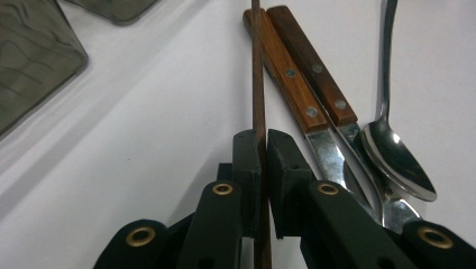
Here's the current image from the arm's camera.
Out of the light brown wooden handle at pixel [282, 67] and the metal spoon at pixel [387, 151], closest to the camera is the metal spoon.
